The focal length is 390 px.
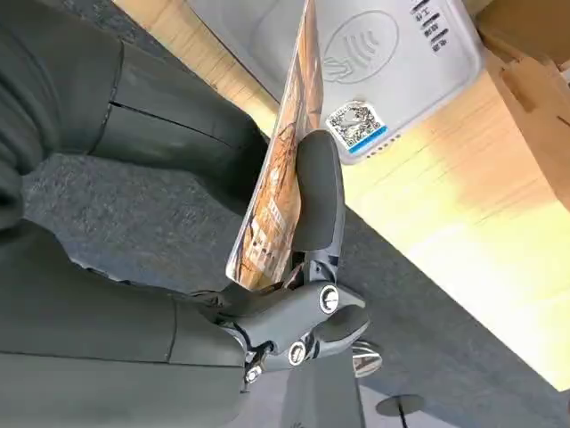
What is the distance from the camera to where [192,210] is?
128.9 cm

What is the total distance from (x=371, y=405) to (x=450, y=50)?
2432mm

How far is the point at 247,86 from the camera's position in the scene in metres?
0.215

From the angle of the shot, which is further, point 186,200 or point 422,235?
point 186,200

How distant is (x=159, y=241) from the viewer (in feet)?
4.545

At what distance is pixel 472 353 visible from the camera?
1.867 meters

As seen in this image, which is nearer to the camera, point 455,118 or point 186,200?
point 455,118

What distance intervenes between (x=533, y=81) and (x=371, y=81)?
0.065m

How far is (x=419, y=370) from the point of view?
1.983m

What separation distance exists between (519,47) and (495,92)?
0.224 feet

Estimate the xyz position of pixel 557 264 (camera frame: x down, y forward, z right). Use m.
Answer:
(0.041, 0.312, 0.224)

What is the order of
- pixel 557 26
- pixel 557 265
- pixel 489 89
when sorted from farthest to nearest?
pixel 557 265
pixel 489 89
pixel 557 26

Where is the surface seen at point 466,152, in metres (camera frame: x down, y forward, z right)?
(-0.038, 0.240, 0.114)

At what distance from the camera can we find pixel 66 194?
1224mm

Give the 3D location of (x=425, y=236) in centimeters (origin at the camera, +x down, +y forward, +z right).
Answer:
(1.7, 28.7, 10.5)

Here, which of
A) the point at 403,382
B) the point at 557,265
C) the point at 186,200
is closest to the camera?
the point at 557,265

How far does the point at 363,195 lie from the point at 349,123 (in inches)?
3.19

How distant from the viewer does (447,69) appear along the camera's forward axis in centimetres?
17.6

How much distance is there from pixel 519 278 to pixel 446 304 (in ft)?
4.485

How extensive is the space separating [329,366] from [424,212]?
3.828ft

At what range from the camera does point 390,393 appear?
216.0 centimetres

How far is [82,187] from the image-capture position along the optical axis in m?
1.211

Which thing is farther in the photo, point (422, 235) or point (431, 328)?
point (431, 328)
